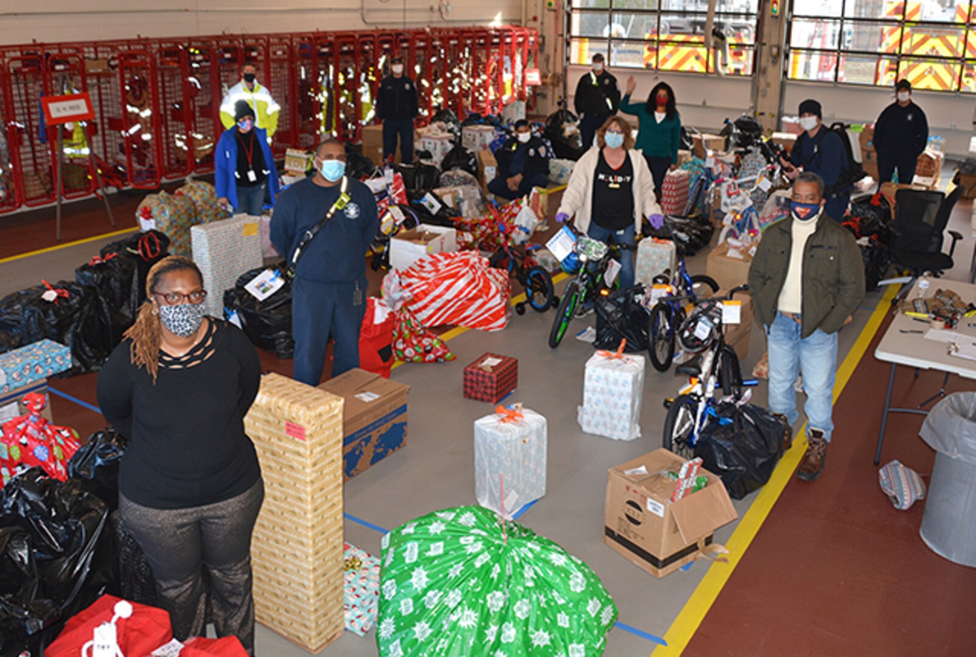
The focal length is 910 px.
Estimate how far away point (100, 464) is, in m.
4.20
